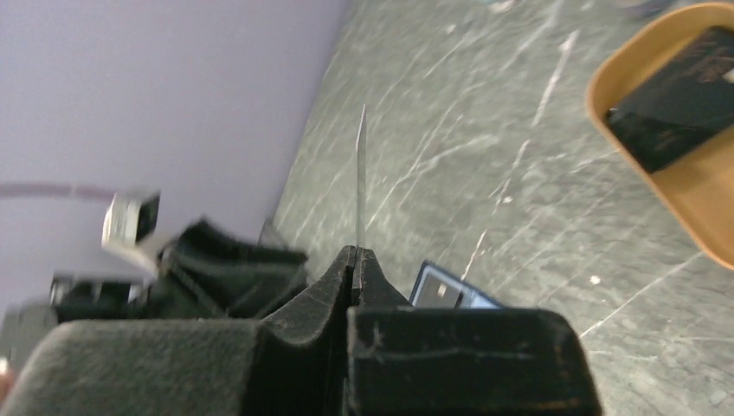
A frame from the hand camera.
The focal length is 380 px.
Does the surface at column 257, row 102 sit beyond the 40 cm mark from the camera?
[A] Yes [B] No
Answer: [A] Yes
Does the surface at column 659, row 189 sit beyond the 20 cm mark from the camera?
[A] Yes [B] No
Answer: [A] Yes
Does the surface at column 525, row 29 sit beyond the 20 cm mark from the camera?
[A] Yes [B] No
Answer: [A] Yes
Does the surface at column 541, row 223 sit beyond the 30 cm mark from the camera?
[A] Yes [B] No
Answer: [A] Yes
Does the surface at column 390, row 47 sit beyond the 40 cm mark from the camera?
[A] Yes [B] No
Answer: [A] Yes
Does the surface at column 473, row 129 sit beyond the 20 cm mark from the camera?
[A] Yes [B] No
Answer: [A] Yes
